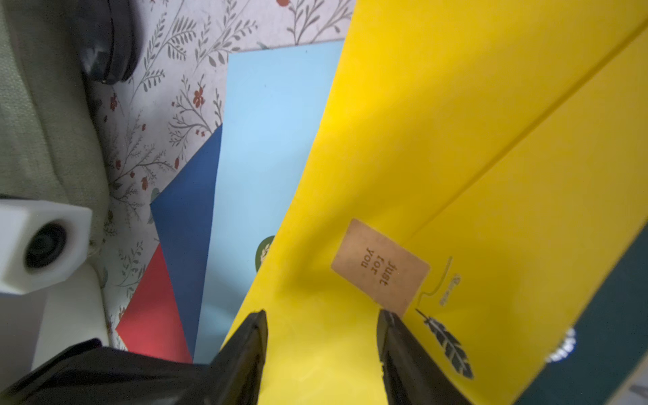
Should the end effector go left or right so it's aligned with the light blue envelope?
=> left
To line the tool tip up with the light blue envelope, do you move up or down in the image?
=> up
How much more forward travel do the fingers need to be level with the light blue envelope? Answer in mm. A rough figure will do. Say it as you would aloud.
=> eighty millimetres
